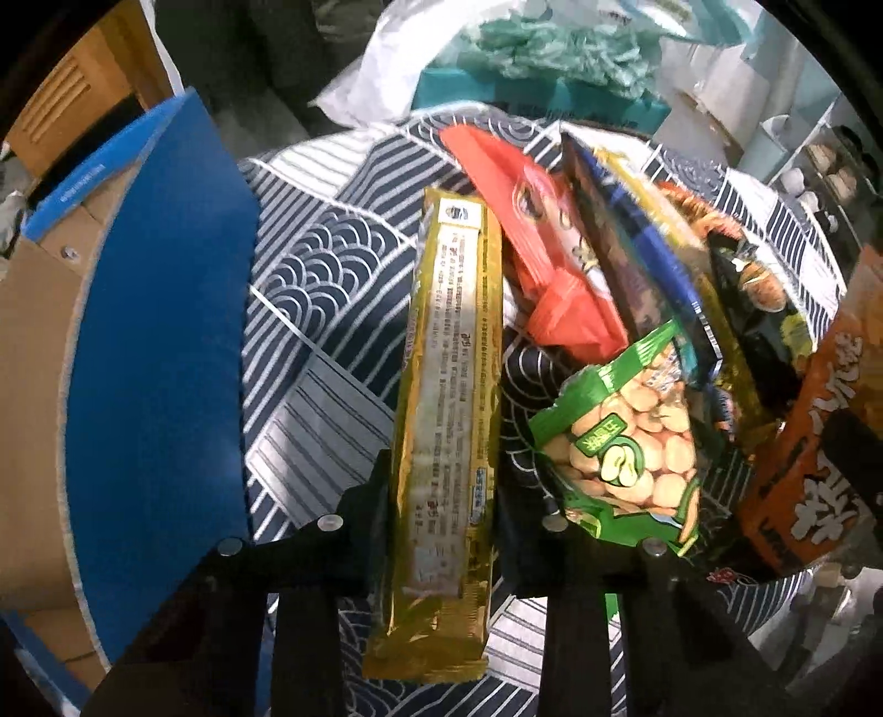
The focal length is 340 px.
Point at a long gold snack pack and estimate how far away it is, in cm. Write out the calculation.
Pixel: (450, 386)
Opposite edges: (394, 431), (497, 445)
Size in pixels = √((497 − 394)² + (445 − 431)²) = 104 px
Real size ≈ 3.2 cm
Depth = focal length × real size / size in pixels = 340 × 3.2 / 104 = 10.5 cm
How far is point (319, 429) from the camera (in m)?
0.134
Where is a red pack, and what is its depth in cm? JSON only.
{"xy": [529, 232], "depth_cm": 11.7}
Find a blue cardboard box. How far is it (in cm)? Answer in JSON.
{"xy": [160, 330], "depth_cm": 10.2}
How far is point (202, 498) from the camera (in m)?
0.112
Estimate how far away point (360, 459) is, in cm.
12.9
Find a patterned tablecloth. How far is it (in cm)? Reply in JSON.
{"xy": [320, 275], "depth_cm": 15.2}
